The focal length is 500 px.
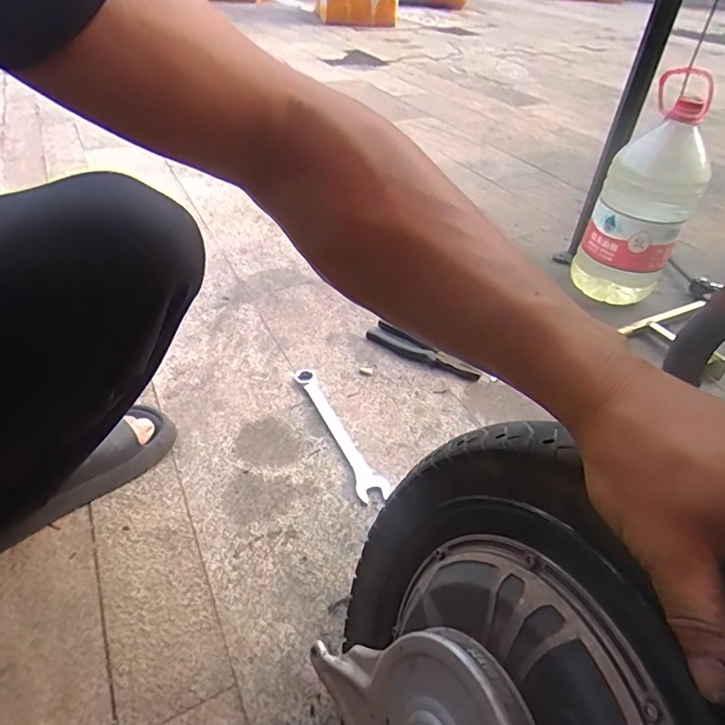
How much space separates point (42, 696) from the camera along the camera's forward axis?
437 millimetres

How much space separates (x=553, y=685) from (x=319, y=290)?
0.764m

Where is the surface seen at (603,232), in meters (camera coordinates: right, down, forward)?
(0.446, -0.241, 0.917)

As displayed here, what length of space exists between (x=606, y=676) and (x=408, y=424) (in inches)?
18.79

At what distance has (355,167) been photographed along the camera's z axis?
0.234m

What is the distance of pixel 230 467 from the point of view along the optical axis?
626mm

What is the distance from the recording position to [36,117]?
4.938 ft

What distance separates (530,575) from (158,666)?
37.5cm

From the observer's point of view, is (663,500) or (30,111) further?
(30,111)

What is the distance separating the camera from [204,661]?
46.4cm

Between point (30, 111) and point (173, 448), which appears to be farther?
point (30, 111)

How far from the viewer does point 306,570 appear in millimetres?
533

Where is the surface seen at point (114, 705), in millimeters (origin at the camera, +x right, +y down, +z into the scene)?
(-218, 301, 435)

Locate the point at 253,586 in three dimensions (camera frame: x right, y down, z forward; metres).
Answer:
(-0.114, 0.234, 0.518)

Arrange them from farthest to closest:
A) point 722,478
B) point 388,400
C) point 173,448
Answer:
1. point 388,400
2. point 173,448
3. point 722,478

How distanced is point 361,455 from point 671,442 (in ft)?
1.605

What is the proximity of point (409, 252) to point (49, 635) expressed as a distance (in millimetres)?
511

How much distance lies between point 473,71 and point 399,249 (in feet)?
8.934

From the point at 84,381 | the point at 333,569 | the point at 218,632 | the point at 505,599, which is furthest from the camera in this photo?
the point at 333,569

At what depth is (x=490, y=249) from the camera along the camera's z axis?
0.227 metres

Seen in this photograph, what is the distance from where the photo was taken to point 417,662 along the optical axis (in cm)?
28.1

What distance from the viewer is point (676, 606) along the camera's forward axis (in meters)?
0.187

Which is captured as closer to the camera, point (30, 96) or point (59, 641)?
point (59, 641)
